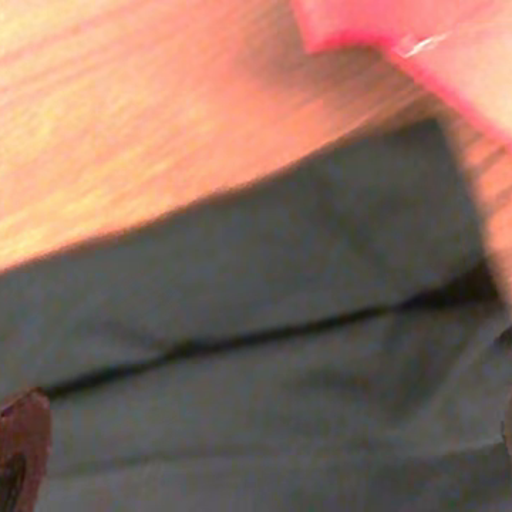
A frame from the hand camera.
[INFO] remaining stroke from fingertips to the black garment located at (269,350) (m): 0.15
